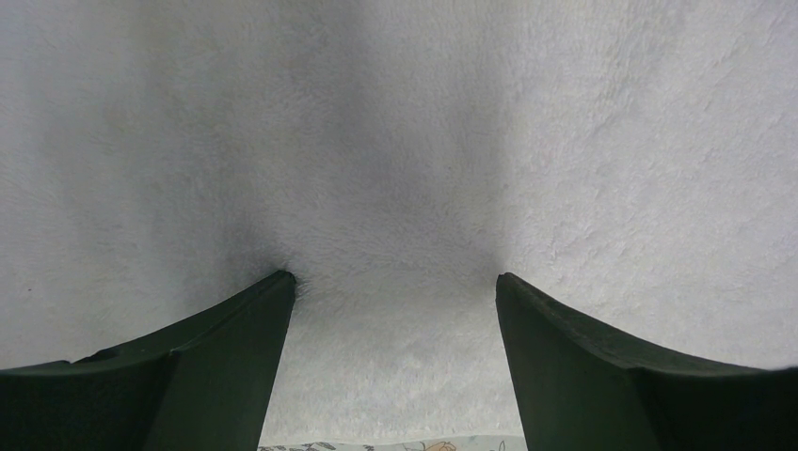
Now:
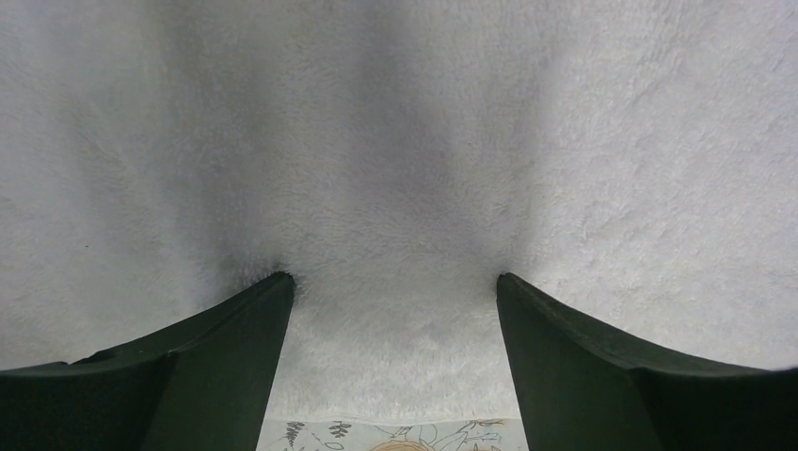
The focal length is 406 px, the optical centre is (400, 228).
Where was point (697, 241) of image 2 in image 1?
[652, 259]
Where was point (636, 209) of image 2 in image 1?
[597, 231]
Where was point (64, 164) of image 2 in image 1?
out of view
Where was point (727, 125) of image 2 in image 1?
[671, 156]
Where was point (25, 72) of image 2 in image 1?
out of view
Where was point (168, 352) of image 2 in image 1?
on the gripper
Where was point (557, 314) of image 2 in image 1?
on the gripper
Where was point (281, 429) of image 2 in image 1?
out of view
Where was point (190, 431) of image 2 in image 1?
on the gripper
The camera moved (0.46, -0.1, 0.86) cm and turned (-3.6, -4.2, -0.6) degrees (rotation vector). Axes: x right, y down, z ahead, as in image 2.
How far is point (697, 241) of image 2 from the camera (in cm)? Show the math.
Match in image 1: (652, 259)
Lens distortion: small
With the camera's turn undone = (652, 259) rotated by (3.6, 4.2, 0.6) degrees = (694, 237)
Disparity in y = 237 - 241 = -4 px, too small to triangulate
Depth by eye: about 15.5 cm
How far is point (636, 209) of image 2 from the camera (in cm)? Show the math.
Match in image 1: (597, 231)
Lens distortion: small
With the camera's turn undone = (597, 231) rotated by (3.6, 4.2, 0.6) degrees = (636, 207)
Disparity in y = 207 - 209 = -2 px, too small to triangulate
Depth by eye: about 14.7 cm
